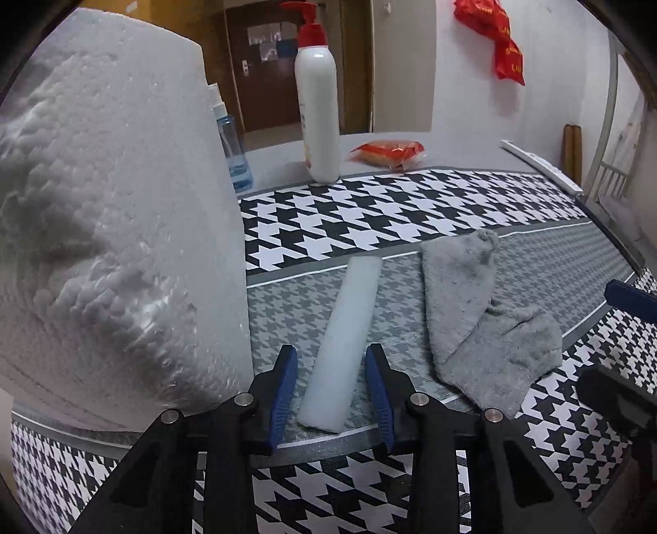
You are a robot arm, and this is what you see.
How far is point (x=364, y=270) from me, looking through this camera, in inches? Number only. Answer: 6.1
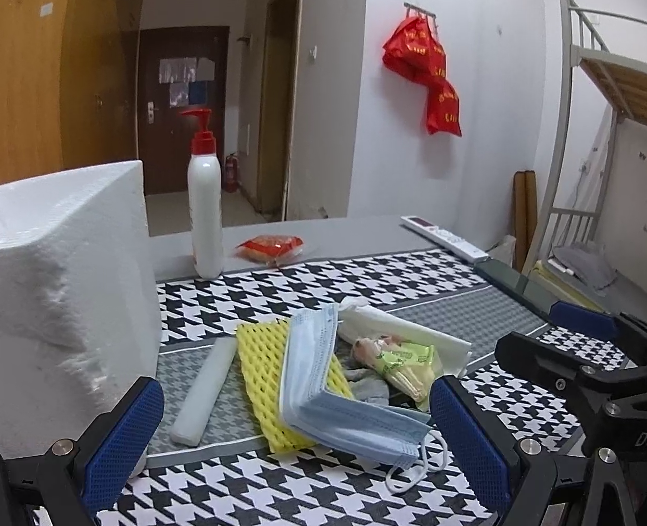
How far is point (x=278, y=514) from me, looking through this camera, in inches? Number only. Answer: 5.5
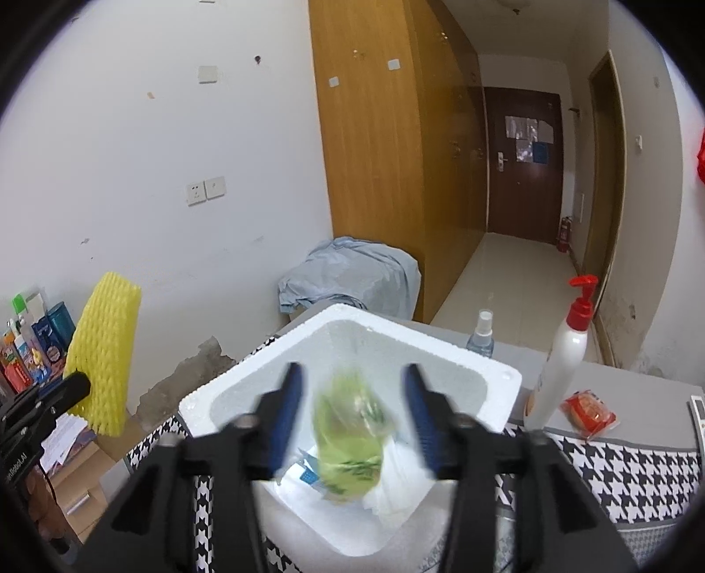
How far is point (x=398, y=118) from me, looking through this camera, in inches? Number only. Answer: 41.7
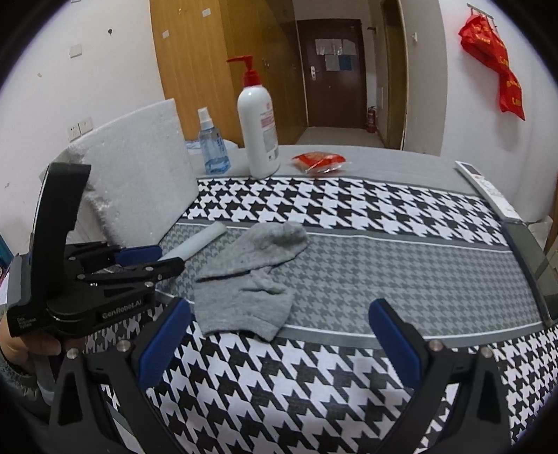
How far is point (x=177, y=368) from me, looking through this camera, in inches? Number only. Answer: 4.8
